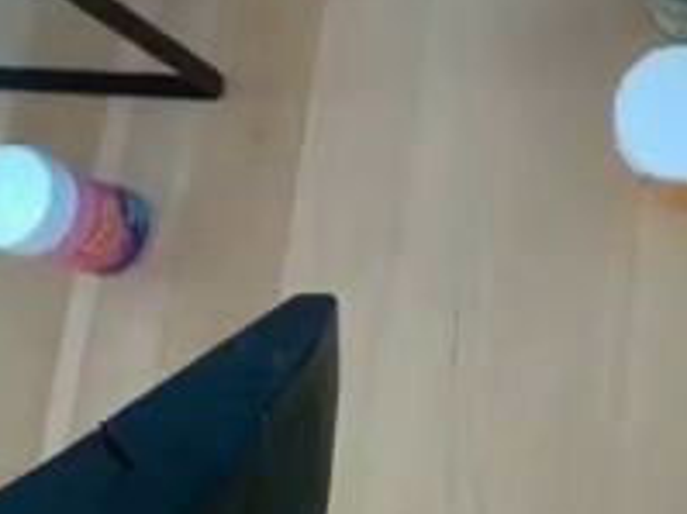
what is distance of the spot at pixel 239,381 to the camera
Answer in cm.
8.9 centimetres
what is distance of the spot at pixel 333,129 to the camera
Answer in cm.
46.1 centimetres
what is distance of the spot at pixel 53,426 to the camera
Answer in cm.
48.6 centimetres
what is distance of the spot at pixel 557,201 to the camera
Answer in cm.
42.8 centimetres
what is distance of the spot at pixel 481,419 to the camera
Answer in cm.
43.9 centimetres
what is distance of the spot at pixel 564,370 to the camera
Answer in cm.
42.6 centimetres
